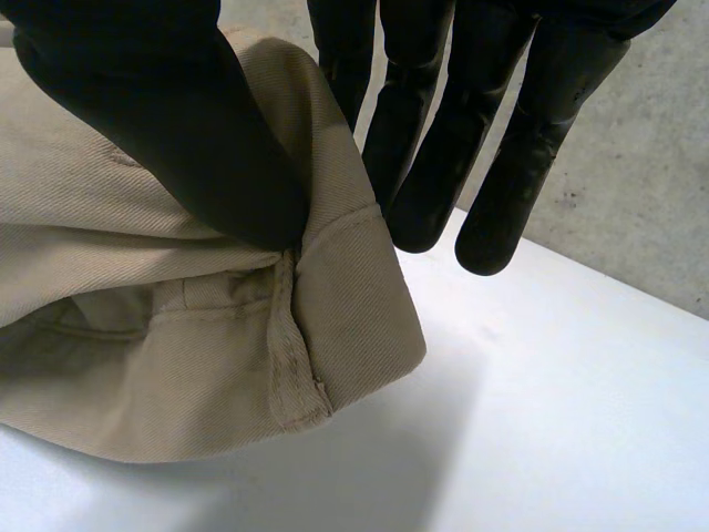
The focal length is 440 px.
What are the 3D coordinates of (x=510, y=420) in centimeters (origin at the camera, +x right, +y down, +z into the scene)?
(10.4, 10.3, 28.3)

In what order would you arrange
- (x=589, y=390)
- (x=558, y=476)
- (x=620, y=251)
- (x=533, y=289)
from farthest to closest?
(x=620, y=251) > (x=533, y=289) > (x=589, y=390) > (x=558, y=476)

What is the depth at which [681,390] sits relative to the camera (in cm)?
36.1

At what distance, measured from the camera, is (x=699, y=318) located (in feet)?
1.705

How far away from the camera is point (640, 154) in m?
0.523

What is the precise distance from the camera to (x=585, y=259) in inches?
22.79

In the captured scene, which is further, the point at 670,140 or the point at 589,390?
the point at 670,140

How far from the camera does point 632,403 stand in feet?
1.083

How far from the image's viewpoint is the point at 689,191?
1.673 ft

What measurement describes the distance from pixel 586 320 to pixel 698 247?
239 mm

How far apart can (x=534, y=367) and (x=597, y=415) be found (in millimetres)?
52

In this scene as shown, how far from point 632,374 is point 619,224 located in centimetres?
26.1

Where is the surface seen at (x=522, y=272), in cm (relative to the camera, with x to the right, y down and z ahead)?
(18.5, 1.0, 46.9)

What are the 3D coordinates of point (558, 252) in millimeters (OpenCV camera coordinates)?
(283, -14, 590)

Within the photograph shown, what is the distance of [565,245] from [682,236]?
12.9 cm

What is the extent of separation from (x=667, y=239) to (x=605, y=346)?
0.246 meters

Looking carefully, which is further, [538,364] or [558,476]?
[538,364]

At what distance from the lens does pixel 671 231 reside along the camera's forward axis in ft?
1.730

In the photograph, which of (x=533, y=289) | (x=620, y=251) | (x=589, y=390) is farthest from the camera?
(x=620, y=251)

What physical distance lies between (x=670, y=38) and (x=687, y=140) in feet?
0.378

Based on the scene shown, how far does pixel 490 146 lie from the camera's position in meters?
0.602

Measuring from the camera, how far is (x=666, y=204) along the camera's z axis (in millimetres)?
523

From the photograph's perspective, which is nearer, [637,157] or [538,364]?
[538,364]
